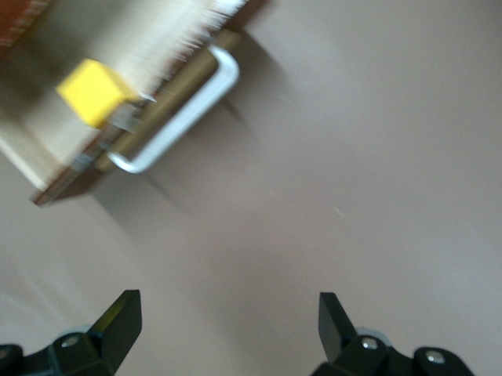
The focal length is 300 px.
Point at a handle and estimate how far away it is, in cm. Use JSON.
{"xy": [222, 81], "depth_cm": 31.8}
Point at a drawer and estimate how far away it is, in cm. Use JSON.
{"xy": [165, 45], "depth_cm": 34.2}
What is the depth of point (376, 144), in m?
0.436
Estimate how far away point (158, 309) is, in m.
0.507
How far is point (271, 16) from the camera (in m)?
0.432
